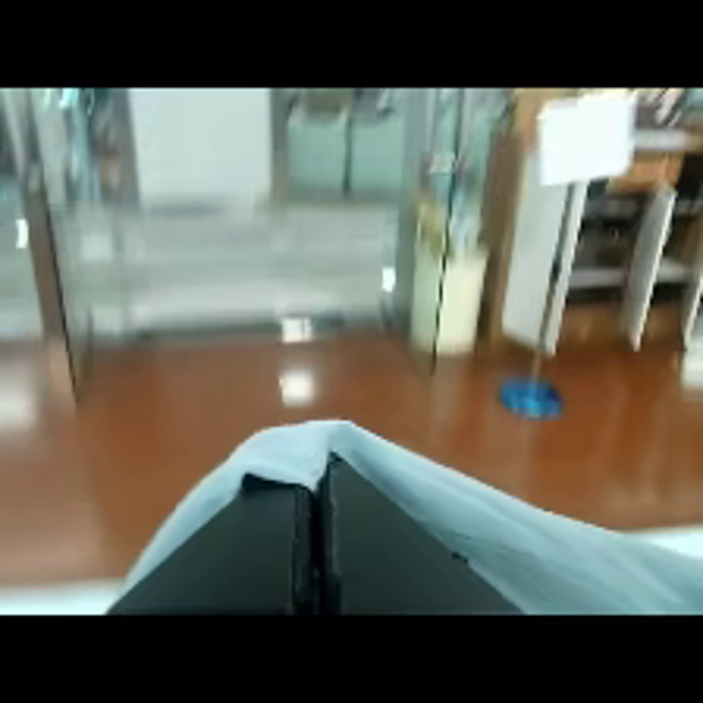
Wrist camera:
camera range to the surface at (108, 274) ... 2.0 m
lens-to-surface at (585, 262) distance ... 2.2 m
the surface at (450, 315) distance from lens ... 2.2 m
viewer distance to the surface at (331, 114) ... 2.1 m
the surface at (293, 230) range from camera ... 2.2 m
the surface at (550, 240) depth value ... 2.0 m
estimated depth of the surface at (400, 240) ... 2.2 m
